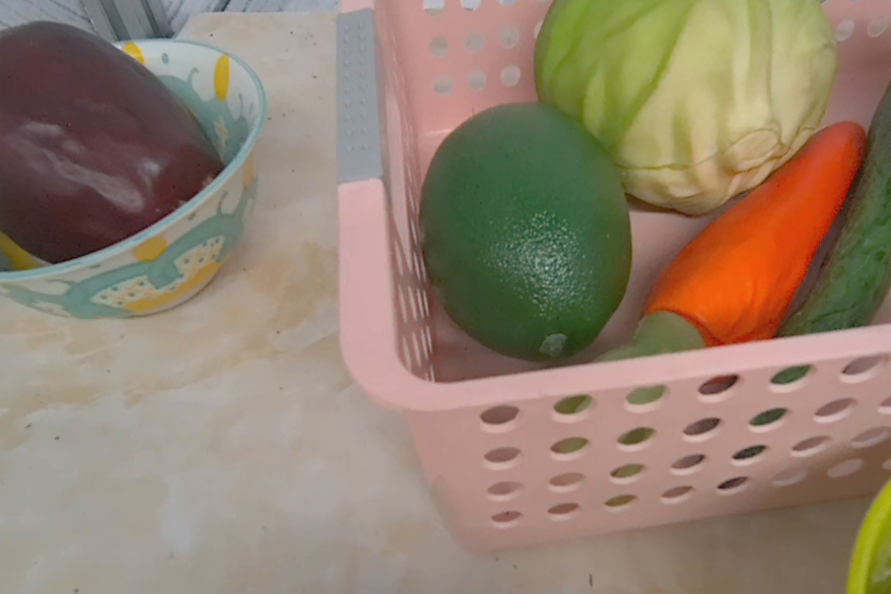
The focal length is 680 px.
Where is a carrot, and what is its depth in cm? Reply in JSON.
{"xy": [722, 297], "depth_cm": 19.5}
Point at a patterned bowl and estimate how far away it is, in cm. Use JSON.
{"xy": [139, 275], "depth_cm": 20.6}
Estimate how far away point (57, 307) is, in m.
0.210
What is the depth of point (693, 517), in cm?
17.1
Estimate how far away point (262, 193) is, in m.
0.281
